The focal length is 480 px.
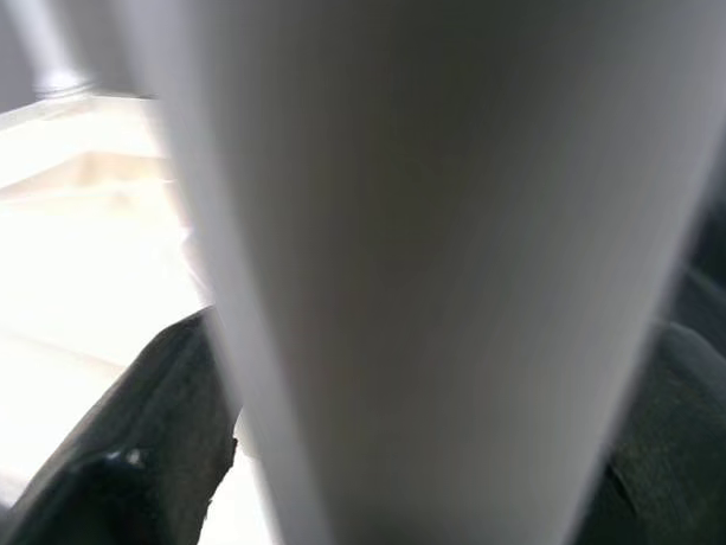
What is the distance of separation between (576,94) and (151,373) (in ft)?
0.198

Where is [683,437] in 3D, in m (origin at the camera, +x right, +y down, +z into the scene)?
(0.042, 0.022, 0.062)

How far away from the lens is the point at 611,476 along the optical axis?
0.076m

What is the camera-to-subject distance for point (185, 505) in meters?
0.063

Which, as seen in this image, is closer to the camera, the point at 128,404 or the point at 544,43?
the point at 544,43

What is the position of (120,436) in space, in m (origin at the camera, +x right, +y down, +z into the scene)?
(-0.029, 0.020, 0.058)

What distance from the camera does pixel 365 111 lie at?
4.3 centimetres

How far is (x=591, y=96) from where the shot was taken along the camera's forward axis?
0.042m

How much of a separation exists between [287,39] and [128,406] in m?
0.048

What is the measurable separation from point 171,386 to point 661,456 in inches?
2.65

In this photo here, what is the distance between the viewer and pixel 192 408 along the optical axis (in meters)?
0.066

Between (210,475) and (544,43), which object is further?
(210,475)

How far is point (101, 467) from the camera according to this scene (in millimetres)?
56

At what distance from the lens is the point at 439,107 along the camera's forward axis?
0.042 meters

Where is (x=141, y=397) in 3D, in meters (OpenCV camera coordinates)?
(-0.028, 0.016, 0.062)

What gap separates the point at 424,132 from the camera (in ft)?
0.141

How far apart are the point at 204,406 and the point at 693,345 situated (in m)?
0.069

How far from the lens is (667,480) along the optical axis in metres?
0.064

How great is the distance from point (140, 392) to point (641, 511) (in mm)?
71
